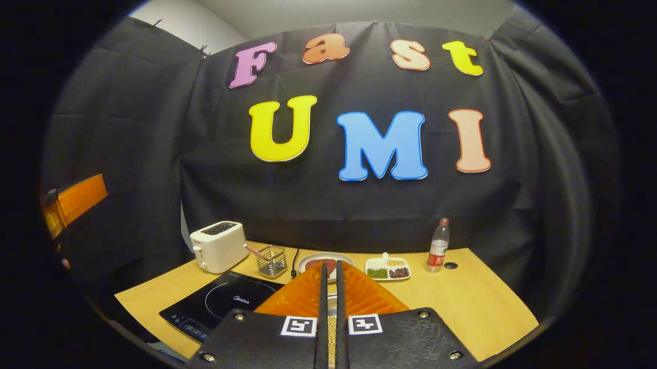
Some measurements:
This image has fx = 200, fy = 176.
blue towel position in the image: No blue towel in this image
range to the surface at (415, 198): 71.3 cm
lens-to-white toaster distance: 54.0 cm
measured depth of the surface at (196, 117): 89.4 cm
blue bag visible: No
